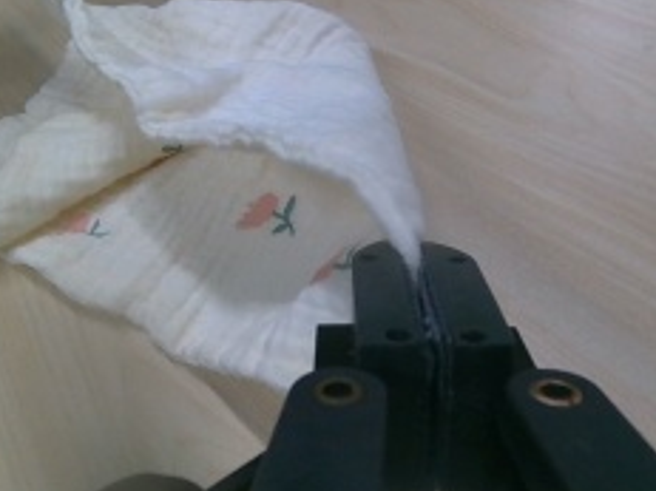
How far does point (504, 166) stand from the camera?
20.1cm

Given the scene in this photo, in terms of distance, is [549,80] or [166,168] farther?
[166,168]

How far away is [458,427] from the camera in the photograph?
77 mm

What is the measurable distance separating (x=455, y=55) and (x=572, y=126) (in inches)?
2.46

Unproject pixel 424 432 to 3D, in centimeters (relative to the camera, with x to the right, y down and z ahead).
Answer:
(1.3, 2.4, 7.9)

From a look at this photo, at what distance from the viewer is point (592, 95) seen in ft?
0.688

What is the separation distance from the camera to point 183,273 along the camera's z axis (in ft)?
0.687

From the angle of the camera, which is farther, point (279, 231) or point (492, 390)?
point (279, 231)

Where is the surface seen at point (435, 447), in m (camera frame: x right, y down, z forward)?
(0.014, 0.026, 0.080)

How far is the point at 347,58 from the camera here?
22.3 cm

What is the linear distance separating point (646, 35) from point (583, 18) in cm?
2.6

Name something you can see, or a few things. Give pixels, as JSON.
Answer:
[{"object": "cloth", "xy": [222, 129]}]

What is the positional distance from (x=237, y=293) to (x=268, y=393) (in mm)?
37

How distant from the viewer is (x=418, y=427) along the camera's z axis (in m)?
0.079

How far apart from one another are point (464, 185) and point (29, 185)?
0.544 feet

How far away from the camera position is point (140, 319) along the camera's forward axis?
0.202 m

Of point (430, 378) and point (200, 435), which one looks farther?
point (200, 435)

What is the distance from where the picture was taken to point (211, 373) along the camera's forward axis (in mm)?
182
